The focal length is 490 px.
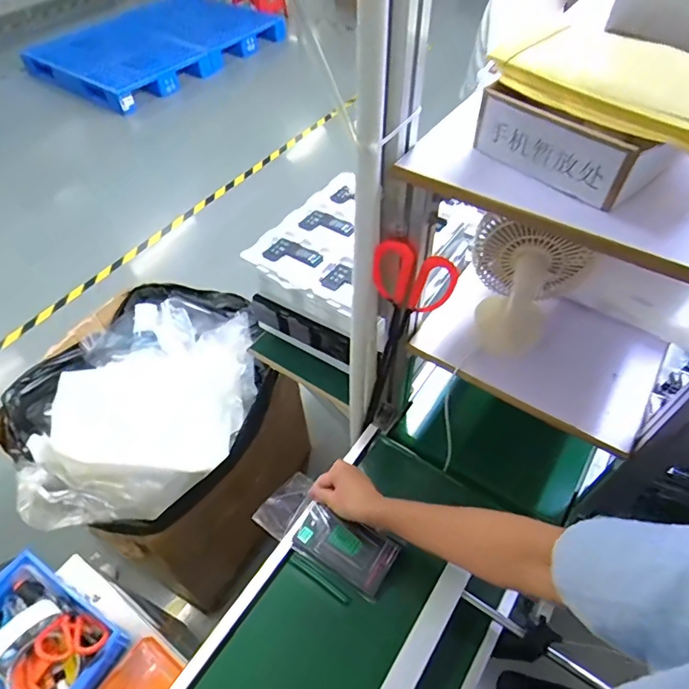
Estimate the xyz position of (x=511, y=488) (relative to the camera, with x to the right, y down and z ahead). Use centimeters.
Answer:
(27.3, 23.7, 80.0)

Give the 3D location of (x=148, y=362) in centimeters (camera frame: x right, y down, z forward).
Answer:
(-45.7, 4.2, 113.6)

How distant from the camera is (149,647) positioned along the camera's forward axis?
0.67 metres

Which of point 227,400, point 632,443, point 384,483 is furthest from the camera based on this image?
point 227,400

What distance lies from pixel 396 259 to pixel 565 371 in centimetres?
33.2

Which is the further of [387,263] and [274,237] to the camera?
[274,237]

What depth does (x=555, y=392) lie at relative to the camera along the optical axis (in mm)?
737

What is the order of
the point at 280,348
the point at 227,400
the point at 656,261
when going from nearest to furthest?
1. the point at 656,261
2. the point at 280,348
3. the point at 227,400

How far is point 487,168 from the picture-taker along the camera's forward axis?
0.52 meters

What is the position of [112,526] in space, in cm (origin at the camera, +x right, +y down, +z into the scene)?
(-44.3, 34.8, 93.2)

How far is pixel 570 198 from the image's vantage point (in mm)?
458

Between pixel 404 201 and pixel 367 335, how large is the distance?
222mm

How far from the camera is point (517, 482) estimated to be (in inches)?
31.35

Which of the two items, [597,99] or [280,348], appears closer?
[597,99]

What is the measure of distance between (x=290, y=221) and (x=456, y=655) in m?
0.71

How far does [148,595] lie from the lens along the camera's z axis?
1449 millimetres

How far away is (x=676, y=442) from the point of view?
0.54 metres

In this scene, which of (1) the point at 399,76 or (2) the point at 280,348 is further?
(2) the point at 280,348

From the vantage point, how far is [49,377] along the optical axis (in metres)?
1.14

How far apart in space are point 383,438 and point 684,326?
442 millimetres

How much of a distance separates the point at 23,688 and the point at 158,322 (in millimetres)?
774

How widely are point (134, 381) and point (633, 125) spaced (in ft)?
3.46

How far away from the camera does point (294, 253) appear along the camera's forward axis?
0.85 metres
